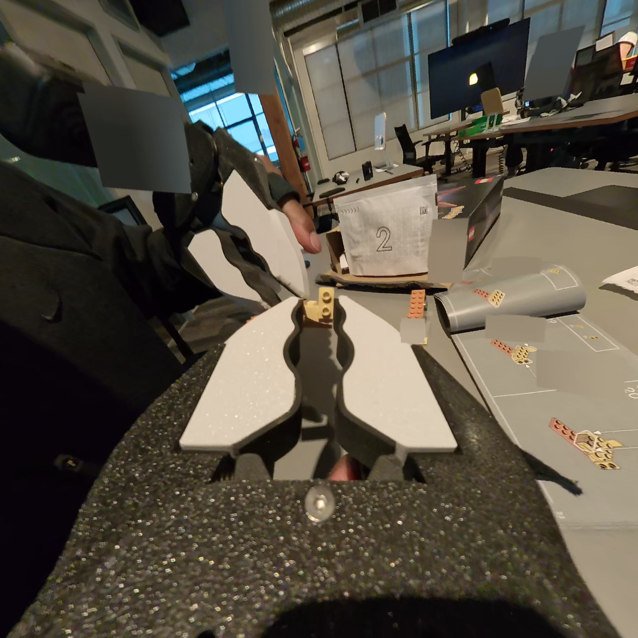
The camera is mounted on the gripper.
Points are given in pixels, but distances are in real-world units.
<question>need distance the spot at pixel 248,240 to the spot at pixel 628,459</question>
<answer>approximately 278mm</answer>
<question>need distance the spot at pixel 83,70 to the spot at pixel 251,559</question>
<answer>approximately 3525mm</answer>
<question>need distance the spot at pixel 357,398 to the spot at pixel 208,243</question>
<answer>approximately 159mm</answer>
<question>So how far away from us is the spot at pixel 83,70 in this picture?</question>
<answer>approximately 2179mm</answer>
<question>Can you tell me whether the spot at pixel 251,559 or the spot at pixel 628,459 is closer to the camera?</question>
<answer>the spot at pixel 251,559</answer>
